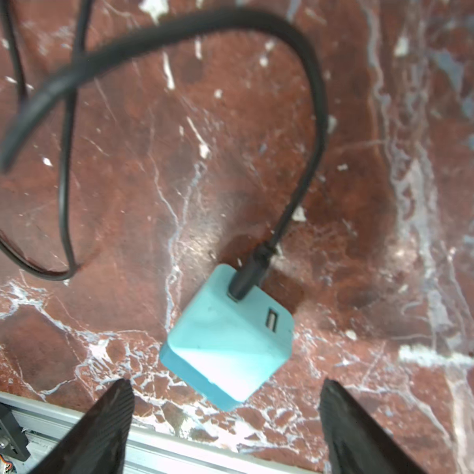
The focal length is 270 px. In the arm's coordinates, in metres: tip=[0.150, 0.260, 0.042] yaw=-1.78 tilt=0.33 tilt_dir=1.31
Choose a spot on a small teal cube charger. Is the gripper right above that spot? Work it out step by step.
Small teal cube charger: at (226, 348)
Where the gripper would land: (229, 379)
Gap right in the image ≈ -0.002 m
Gap up in the image ≈ 0.012 m
Image right, in the arm's axes = (cos(yaw), sin(yaw)) = (cos(-1.78), sin(-1.78)) = (-0.208, -0.978)
Image up, in the arm's axes = (-sin(yaw), cos(yaw)) = (0.978, -0.208)
Move = gap right × image right + gap up × image up = -0.002 × (-0.208, -0.978) + 0.012 × (0.978, -0.208) = (0.012, -0.001) m
New position = tip + move = (0.150, 0.260) + (0.012, -0.001) = (0.162, 0.259) m
Distance to move = √(0.012² + (-0.001)²) = 0.012 m
Lined up (within 0.02 m)? 0.012 < 0.02, so yes
